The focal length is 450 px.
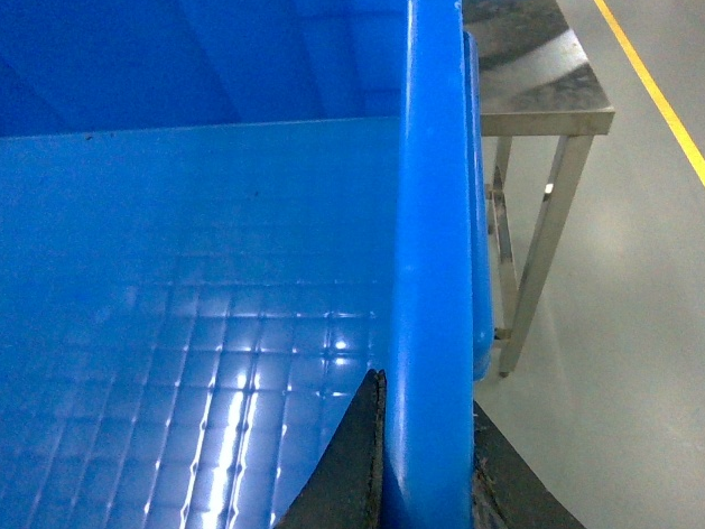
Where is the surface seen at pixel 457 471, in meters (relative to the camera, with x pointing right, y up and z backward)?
(0.016, -0.032, -0.069)

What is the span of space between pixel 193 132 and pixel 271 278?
0.447 ft

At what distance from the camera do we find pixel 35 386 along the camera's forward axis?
271 mm

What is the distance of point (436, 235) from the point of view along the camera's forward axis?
9.1cm

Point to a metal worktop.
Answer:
[539, 64]

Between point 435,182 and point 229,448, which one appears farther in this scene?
point 229,448

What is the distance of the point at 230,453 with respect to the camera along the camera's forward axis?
0.23m

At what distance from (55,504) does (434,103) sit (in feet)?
0.91

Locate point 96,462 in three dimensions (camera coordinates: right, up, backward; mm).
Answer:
(-138, -107, -243)

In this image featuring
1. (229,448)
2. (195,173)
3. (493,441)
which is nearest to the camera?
(493,441)

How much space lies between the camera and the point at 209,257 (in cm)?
29.3

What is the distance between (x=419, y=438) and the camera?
7.2cm

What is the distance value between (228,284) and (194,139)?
120mm

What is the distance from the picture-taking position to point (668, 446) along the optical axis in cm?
106.2

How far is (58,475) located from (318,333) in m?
0.16

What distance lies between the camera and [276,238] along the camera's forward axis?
0.29 m

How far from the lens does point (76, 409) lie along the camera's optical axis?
0.26m

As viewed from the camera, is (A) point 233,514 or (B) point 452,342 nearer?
(B) point 452,342
